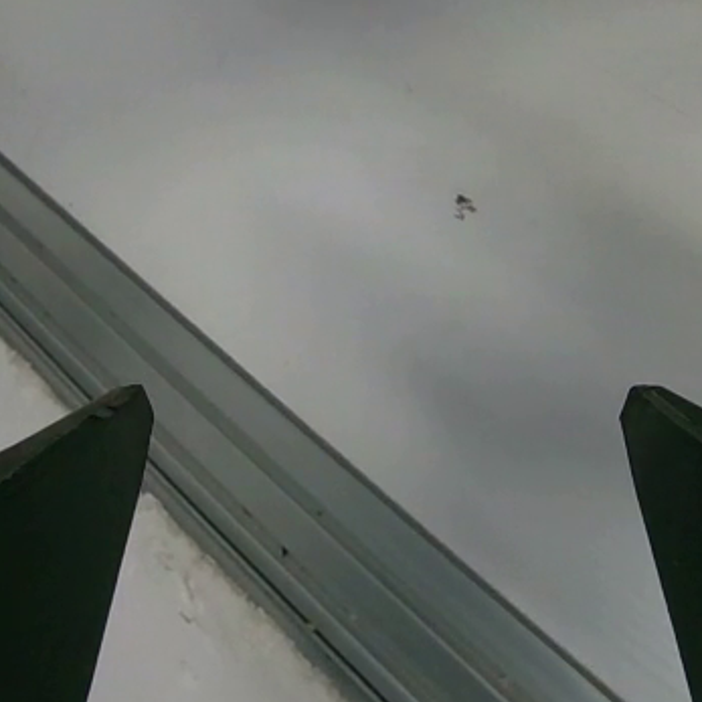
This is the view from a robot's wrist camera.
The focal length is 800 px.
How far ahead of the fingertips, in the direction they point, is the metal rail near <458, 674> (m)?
0.007
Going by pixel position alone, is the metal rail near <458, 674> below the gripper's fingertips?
yes
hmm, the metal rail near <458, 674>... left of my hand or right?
right
